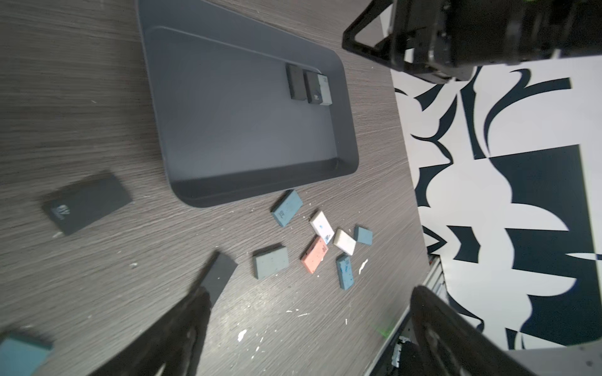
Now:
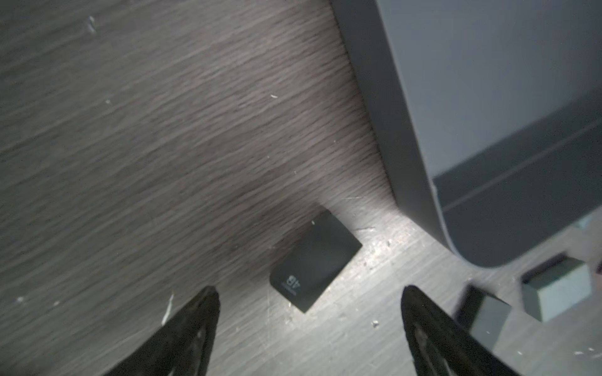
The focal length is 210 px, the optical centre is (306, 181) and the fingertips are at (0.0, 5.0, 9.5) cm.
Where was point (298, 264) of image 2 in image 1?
[73, 200]
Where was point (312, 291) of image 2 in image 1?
[79, 222]
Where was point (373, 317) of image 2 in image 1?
[133, 260]
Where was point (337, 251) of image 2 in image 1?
[113, 199]
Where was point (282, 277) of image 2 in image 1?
[54, 204]
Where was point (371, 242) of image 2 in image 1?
[145, 206]
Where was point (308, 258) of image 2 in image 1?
[84, 197]
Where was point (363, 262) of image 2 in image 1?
[135, 217]
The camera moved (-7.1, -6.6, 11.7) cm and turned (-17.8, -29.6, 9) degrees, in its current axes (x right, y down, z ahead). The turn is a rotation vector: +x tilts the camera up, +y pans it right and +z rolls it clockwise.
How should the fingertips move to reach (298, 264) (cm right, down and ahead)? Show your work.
Match in image 1: (73, 200)
Lens distortion: small
With the camera's turn undone = (73, 200) rotated by (17.8, 29.6, -9) degrees = (236, 156)
Disparity in y = 156 − 264 = -108 px
Pixels from centre = 156 − 181 = -25 px
Depth = (focal length × move down − pixels from centre × move ahead) ÷ disparity = (210 × (-6.6) − (-25) × 11.7) ÷ (-108) = (-1386 − (-292.5)) ÷ (-108) = -1093.5 ÷ (-108) = 10.1 cm
Right of the camera ≈ -0.4 cm
Down from the camera ≈ 3.8 cm
From the fingertips = (right, down, depth) − fingertips = (-0.4, 3.8, 10.1) − (0.0, 5.0, 9.5) = (-0.4, -1.2, 0.6) cm
If I closed now, would that point be between the fingertips? maybe
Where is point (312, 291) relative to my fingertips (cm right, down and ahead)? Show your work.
Match in image 1: (79, 222)
Lens distortion: small
With the camera's turn undone = (79, 222) rotated by (17.8, 29.6, -9) degrees = (243, 170)
Disparity in y = 170 − 291 = -121 px
Pixels from centre = 170 − 181 = -11 px
Depth = (focal length × move down − pixels from centre × move ahead) ÷ disparity = (210 × (-6.6) − (-11) × 11.7) ÷ (-121) = (-1386 − (-128.7)) ÷ (-121) = -1257.3 ÷ (-121) = 10.4 cm
Right of the camera ≈ 0.3 cm
Down from the camera ≈ 5.1 cm
From the fingertips = (right, down, depth) − fingertips = (0.3, 5.1, 10.4) − (0.0, 5.0, 9.5) = (0.3, 0.1, 0.9) cm
If I closed now, would that point be between the fingertips? maybe
